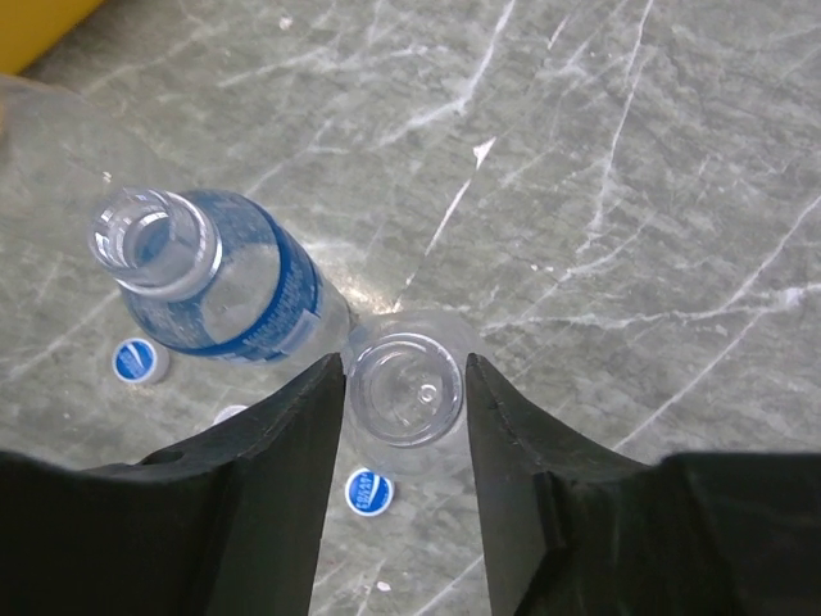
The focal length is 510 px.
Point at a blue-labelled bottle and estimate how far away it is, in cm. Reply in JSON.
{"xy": [218, 282], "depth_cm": 16.2}
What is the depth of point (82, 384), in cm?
33.2
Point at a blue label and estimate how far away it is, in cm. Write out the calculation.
Pixel: (263, 266)
Opposite edges: (193, 353), (273, 220)
Span in pixels = √((273 − 193)² + (353 − 220)²) = 155 px
True span ≈ 5.5 cm
Distance = focal length × true span / span in pixels = 510 × 5.5 / 155 = 18.1 cm
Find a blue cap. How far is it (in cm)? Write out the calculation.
Pixel: (368, 493)
Opposite edges: (347, 484), (389, 504)
Span in pixels = √((389 − 347)² + (504 − 484)²) = 47 px
True span ≈ 2.8 cm
Distance = focal length × true span / span in pixels = 510 × 2.8 / 47 = 30.4 cm
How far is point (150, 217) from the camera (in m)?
0.145
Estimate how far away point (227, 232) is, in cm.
16.4
